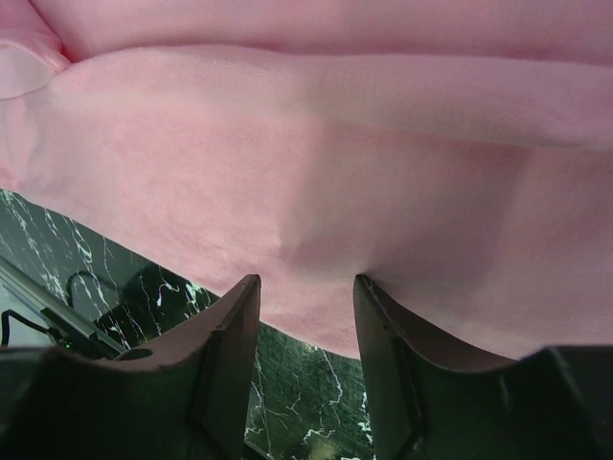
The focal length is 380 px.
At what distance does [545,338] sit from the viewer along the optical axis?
11.6 centimetres

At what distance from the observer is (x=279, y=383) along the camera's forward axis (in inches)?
9.31

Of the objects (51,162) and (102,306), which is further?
(102,306)

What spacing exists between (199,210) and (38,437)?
16.3 cm

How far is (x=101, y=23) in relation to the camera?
0.17 metres

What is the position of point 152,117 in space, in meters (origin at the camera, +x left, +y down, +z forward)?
(0.074, -0.055, 0.175)

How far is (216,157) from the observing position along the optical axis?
16.6cm

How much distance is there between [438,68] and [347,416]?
184 mm

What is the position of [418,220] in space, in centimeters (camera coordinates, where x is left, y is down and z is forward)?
(-3.6, -0.4, 12.4)

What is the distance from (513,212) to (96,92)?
0.609ft

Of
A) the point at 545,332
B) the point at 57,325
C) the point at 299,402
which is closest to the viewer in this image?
the point at 545,332

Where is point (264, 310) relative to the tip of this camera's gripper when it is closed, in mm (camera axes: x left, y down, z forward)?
(22, 20, 43)

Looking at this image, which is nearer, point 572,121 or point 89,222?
point 572,121

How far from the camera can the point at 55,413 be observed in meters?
0.04

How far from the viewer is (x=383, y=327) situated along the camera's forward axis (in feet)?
0.30

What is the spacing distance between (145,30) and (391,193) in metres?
0.12

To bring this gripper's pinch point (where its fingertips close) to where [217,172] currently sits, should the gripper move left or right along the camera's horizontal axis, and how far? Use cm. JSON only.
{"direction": "left", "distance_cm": 4.0}

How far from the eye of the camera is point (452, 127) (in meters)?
0.10

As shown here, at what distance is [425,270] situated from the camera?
13.1cm

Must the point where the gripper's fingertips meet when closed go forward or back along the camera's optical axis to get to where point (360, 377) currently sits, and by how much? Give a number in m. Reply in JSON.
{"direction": "forward", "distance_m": 0.035}

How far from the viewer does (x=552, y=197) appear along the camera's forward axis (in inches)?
3.86

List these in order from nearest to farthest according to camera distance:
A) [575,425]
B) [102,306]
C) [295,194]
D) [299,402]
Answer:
[575,425]
[295,194]
[299,402]
[102,306]

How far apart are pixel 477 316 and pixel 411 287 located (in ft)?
0.08

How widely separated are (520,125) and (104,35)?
18.1 centimetres

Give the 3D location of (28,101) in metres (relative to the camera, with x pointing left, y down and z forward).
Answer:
(0.183, -0.086, 0.240)

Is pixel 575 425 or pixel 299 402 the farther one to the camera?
pixel 299 402

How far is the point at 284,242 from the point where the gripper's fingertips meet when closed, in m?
0.03
